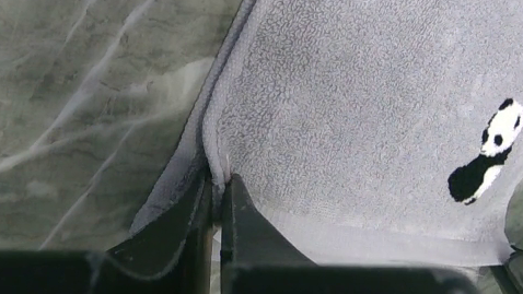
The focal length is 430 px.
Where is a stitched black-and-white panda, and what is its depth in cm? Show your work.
Location: (474, 177)
Edges: (456, 200), (522, 107)
Apparent span = √((522 - 456)² + (200 - 107)²) = 114 px
Real span ≈ 6.5 cm
Depth = focal length · real span / apparent span = 430 · 6.5 / 114 = 24.5 cm
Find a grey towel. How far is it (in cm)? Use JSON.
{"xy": [401, 65], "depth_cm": 17.5}
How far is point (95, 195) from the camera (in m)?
0.134
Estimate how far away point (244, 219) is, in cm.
10.0
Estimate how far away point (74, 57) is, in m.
0.114
